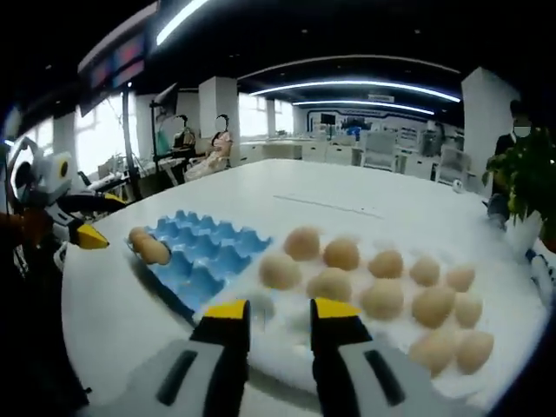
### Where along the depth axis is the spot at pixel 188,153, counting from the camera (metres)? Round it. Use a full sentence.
The spot at pixel 188,153 has a depth from the camera of 2.2 m.

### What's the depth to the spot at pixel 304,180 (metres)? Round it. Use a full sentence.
Relative to the camera, the spot at pixel 304,180 sits at a depth of 0.6 m.

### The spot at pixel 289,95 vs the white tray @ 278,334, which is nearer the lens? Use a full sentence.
Of the two, the spot at pixel 289,95 and the white tray @ 278,334, the one nearest the camera is the white tray @ 278,334.

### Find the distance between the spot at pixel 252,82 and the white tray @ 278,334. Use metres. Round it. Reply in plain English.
Straight-line distance, the spot at pixel 252,82 to the white tray @ 278,334: 5.6 m.

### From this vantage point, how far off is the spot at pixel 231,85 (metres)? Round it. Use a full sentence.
The spot at pixel 231,85 sits 3.6 m from the camera.

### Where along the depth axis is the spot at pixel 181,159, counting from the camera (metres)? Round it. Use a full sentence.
From the lens, the spot at pixel 181,159 is about 2.0 m away.

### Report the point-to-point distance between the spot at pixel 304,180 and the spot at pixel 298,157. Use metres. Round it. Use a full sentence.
The actual distance between the spot at pixel 304,180 and the spot at pixel 298,157 is close to 3.6 m.

